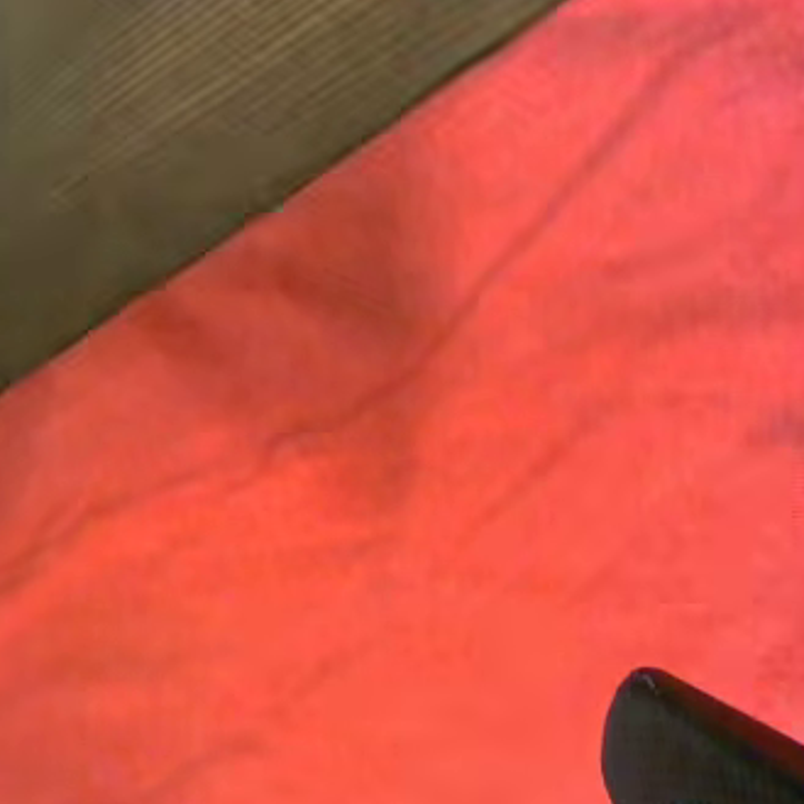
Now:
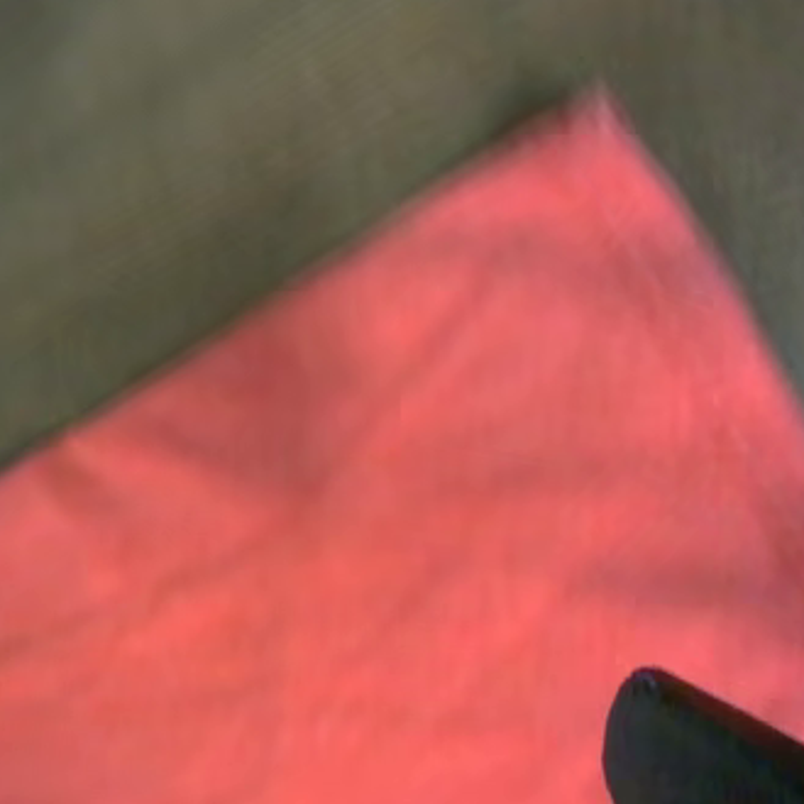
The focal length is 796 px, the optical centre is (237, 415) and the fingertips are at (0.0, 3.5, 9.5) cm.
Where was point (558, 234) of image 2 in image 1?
[760, 0]
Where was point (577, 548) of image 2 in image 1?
[762, 390]
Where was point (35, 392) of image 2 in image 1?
[140, 234]
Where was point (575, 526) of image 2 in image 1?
[760, 363]
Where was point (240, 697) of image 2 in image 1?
[355, 555]
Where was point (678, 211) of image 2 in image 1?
out of view
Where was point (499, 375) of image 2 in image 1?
[674, 178]
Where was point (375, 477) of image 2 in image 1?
[516, 312]
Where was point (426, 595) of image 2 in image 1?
[572, 447]
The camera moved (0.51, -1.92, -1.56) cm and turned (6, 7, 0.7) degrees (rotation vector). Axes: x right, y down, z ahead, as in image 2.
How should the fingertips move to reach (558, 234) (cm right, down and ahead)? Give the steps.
Same point in image 1: (760, 0)
Lens distortion: small
Corrected for the turn = (760, 0) rotated by (-6, -7, -0.7) degrees = (607, 119)
Parallax in y = 119 - 234 = -115 px
Pixels from centre = 119 - 415 = -296 px
Depth = (focal length * move down - pixels from centre * move ahead) / parallax = (796 * (-1.92) - (-296) * (-1.56)) / (-115) = (-1528.32 - 461.76) / (-115) = -1990.08 / (-115) = 17.3 cm
Right of the camera = (x - centre x) * depth / focal length = (558 - 237) * 17.3 / 796 = 7.0 cm
Down from the camera = (y - centre y) * depth / focal length = (234 - 415) * 17.3 / 796 = -3.9 cm
Offset = (right, down, depth) - fingertips = (7.0, -3.9, 17.3) - (0.0, 3.5, 9.5) = (7.0, -7.4, 7.8) cm
If I closed now, would that point be between the fingertips? no
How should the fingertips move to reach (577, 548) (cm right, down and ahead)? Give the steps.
Same point in image 1: (762, 390)
Lens distortion: small
Corrected for the turn = (762, 390) rotated by (-6, -7, -0.7) degrees = (633, 467)
Parallax in y = 467 - 548 = -81 px
Pixels from centre = 467 - 415 = 52 px
Depth = (focal length * move down - pixels from centre * move ahead) / parallax = (796 * (-1.92) - 52 * (-1.56)) / (-81) = (-1528.32 - (-81.12)) / (-81) = -1447.2 / (-81) = 17.9 cm
Right of the camera = (x - centre x) * depth / focal length = (577 - 237) * 17.9 / 796 = 7.6 cm
Down from the camera = (y - centre y) * depth / focal length = (548 - 415) * 17.9 / 796 = 3.0 cm
Offset = (right, down, depth) - fingertips = (7.6, 3.0, 17.9) - (0.0, 3.5, 9.5) = (7.6, -0.5, 8.4) cm
If I closed now, would that point be between the fingertips? no
